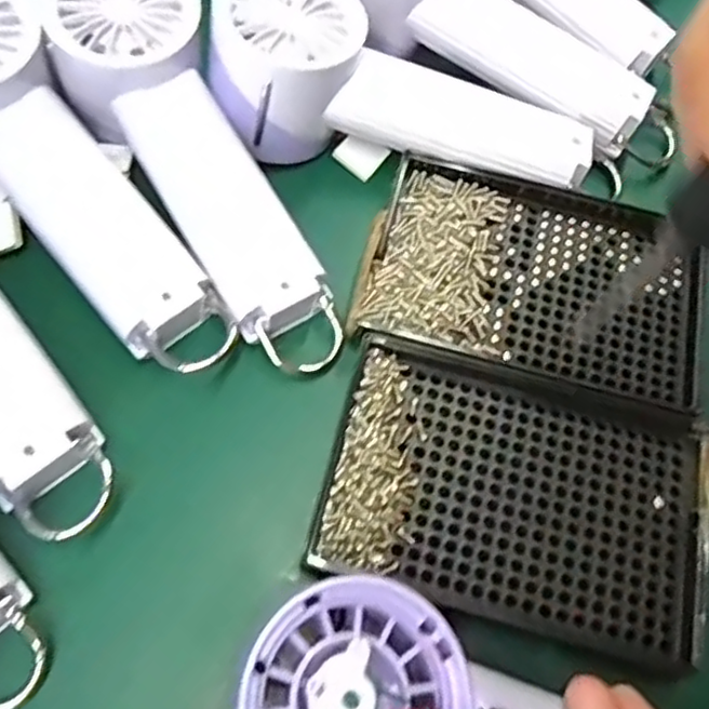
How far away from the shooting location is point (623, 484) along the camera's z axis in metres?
0.274

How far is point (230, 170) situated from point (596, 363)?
0.170 m

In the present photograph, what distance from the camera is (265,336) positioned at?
28.5 centimetres

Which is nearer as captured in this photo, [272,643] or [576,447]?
[272,643]

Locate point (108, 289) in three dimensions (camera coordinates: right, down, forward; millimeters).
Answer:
(-97, -26, 279)

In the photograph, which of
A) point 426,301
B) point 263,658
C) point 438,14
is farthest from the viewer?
point 438,14

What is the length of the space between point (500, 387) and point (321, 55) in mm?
155

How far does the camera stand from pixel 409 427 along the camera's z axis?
0.274 metres

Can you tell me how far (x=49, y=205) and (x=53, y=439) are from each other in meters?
0.097

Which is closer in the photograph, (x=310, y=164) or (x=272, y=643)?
(x=272, y=643)

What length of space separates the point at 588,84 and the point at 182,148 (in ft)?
0.626

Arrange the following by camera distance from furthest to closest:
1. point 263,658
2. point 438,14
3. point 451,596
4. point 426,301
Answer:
point 438,14, point 426,301, point 451,596, point 263,658

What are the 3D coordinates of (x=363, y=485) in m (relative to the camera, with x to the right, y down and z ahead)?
(0.003, 0.047, 0.261)

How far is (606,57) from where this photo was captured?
1.092 ft

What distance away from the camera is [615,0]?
345 mm

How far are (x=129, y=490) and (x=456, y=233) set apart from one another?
17.1 cm

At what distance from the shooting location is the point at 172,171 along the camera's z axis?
0.958ft

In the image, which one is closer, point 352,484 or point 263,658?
point 263,658

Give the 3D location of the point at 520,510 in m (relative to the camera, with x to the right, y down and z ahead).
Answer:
(0.061, 0.057, 0.266)

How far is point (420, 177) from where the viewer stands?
31.4 centimetres

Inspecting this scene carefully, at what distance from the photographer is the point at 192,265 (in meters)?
0.284

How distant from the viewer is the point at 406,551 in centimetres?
25.7

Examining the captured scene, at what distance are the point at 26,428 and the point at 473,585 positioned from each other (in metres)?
0.167
